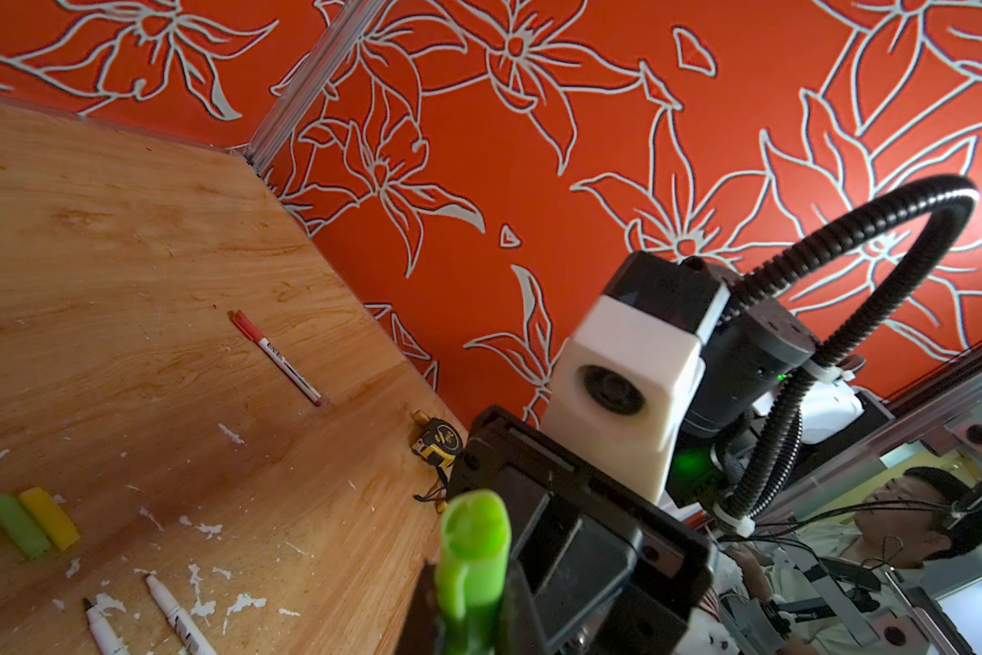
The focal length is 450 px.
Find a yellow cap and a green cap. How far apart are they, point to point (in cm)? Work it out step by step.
Yellow cap: at (34, 500), depth ≈ 28.2 cm
Green cap: at (475, 536), depth ≈ 7.3 cm
Offset across the image ≈ 27.9 cm
Depth offset = 28.2 - 7.3 = 20.9 cm
Distance = √(offset across the image² + depth offset²) = √(27.9² + 20.9²) = 34.9 cm
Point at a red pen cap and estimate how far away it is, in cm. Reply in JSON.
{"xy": [244, 321], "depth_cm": 52.6}
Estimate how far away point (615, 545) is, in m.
0.151
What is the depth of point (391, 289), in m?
0.861
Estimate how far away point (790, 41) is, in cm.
62.8
